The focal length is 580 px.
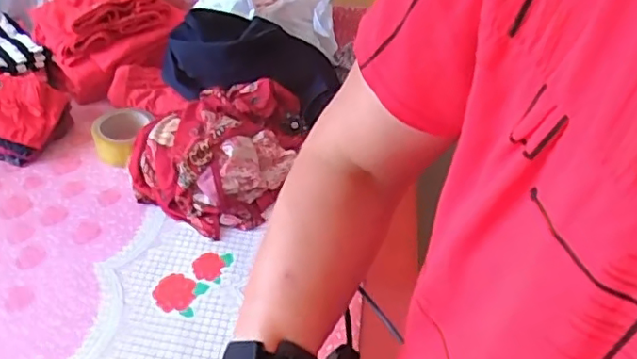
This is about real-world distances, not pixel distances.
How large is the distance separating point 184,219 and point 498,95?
59.4 centimetres

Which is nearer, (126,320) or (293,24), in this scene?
(126,320)

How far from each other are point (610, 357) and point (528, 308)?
3.4cm

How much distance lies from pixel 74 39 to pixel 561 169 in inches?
35.03

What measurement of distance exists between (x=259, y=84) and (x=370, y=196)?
54.2 centimetres

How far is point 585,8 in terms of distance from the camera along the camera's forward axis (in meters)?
0.230

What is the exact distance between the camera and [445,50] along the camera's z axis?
293mm

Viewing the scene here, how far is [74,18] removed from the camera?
0.933 metres

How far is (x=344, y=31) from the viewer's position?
1141 mm

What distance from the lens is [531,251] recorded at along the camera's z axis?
10.02 inches

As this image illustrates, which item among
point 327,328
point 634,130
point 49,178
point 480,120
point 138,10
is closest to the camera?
point 634,130

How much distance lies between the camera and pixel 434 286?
1.074 feet

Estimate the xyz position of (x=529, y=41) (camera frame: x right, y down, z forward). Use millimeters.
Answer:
(88, -58, 253)

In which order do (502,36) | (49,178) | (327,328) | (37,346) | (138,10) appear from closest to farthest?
(502,36) < (327,328) < (37,346) < (49,178) < (138,10)

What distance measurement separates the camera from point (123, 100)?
94.8cm

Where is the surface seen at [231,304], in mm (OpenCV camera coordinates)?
(-108, 154, 713)

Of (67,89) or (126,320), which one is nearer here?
(126,320)

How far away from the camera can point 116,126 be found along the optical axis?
35.96 inches

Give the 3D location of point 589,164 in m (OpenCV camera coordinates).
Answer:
(0.101, -0.006, 0.228)

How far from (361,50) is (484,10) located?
0.273 feet

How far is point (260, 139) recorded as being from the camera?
0.844 metres

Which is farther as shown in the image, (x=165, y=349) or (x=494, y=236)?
(x=165, y=349)
